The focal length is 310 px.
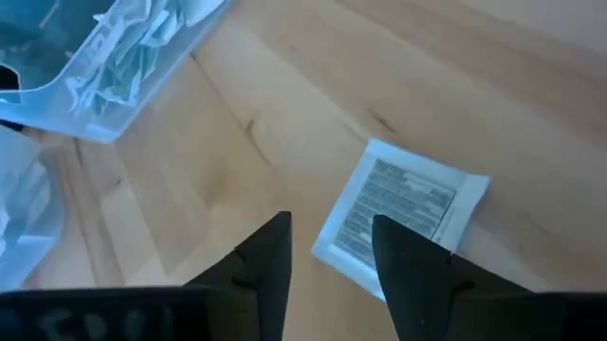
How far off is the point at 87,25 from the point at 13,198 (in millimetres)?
190

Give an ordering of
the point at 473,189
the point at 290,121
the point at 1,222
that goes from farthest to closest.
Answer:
the point at 1,222, the point at 290,121, the point at 473,189

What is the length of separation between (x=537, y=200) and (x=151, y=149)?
0.22 metres

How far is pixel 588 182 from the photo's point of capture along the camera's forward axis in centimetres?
9.7

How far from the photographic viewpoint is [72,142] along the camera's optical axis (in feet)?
0.91

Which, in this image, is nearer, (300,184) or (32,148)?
(300,184)

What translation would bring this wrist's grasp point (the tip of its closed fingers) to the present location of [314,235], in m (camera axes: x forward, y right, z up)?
(0.027, -0.006, -0.009)

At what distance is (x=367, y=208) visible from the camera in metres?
0.13

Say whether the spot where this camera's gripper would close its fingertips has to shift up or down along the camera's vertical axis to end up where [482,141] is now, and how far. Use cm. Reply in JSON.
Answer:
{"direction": "up", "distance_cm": 3.1}

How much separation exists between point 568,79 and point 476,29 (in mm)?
41

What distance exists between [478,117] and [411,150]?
1.09 inches

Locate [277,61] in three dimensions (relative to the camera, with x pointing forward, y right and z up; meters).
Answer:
(0.182, -0.017, 0.067)

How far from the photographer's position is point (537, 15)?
0.12 m

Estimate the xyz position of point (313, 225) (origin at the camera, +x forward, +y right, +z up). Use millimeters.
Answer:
(138, 3, -24)

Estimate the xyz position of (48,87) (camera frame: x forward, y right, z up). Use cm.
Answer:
(19.3, -16.4, 5.5)

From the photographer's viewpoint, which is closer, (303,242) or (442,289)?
(442,289)

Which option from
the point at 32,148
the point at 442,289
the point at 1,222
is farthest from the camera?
the point at 32,148

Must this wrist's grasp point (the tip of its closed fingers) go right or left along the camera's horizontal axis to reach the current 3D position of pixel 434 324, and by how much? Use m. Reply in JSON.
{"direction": "right", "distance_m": 0.018}

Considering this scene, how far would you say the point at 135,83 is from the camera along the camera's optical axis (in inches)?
9.12

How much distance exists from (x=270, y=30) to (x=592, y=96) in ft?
0.53

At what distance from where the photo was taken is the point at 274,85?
0.578ft

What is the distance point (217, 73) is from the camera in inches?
8.07

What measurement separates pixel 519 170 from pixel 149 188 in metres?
0.20

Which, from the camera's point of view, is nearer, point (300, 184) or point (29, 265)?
point (300, 184)

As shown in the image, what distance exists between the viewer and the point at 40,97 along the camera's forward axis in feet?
0.63

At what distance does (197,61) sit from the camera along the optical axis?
220mm

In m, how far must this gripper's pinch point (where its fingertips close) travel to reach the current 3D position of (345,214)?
0.02
